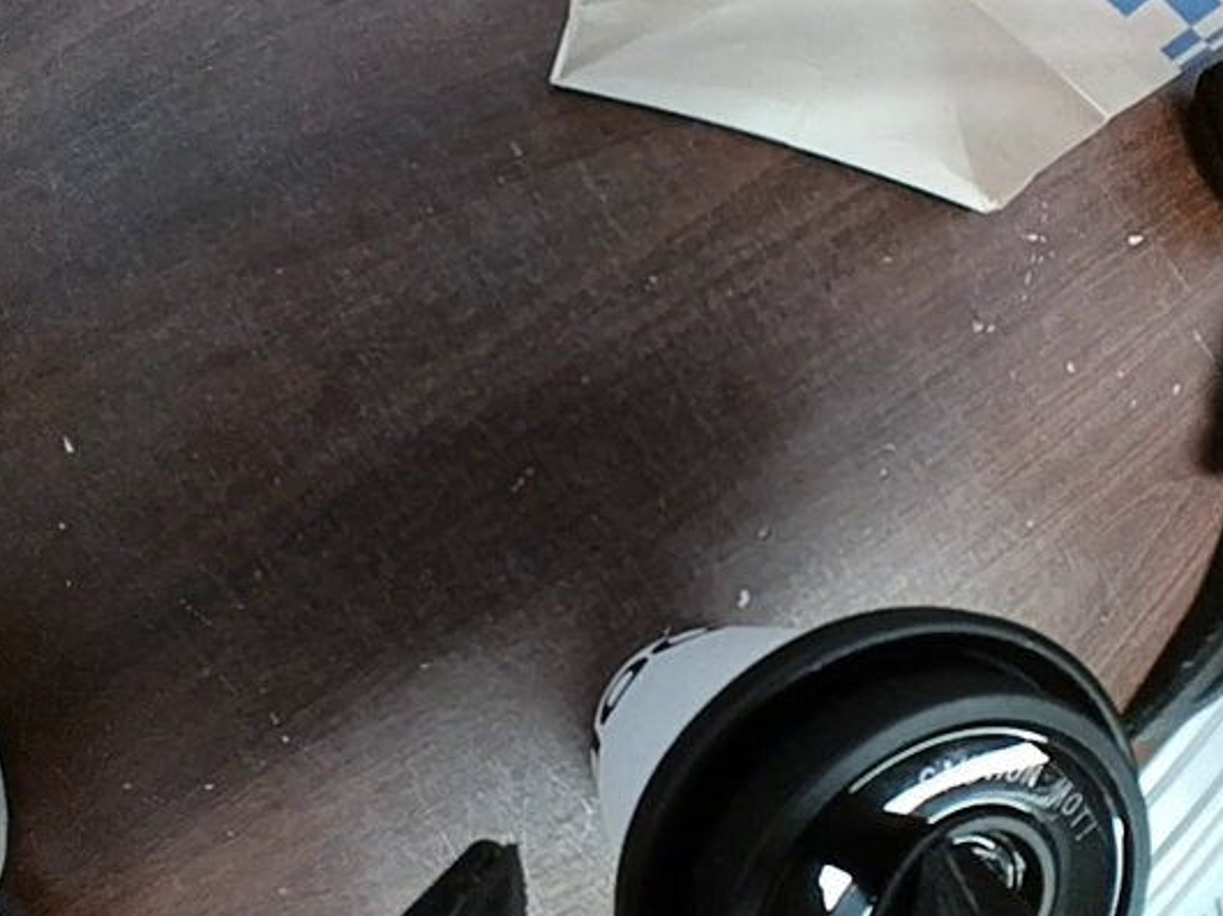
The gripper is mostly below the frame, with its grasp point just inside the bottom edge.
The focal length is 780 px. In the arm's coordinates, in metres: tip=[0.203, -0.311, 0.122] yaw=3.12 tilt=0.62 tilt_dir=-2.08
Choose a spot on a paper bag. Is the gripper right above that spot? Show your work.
Paper bag: at (931, 47)
Spot straight below the gripper: (721, 887)
Error right in the picture ≈ 0.078 m
Error up in the picture ≈ 0.183 m
Picture right, in the arm's axes = (cos(yaw), sin(yaw)) = (cos(3.12), sin(3.12)) = (-1.000, 0.022)
Picture up, in the arm's axes = (-sin(yaw), cos(yaw)) = (-0.022, -1.000)
Move = error right × picture right + error up × picture up = 0.078 × (-1.000, 0.022) + 0.183 × (-0.022, -1.000) = (-0.082, -0.181) m
New position = tip + move = (0.203, -0.311) + (-0.082, -0.181) = (0.121, -0.492) m
Distance to move = √((-0.082)² + (-0.181)²) = 0.199 m
Lined up (within 0.02 m)? 0.199 ≥ 0.02, so no
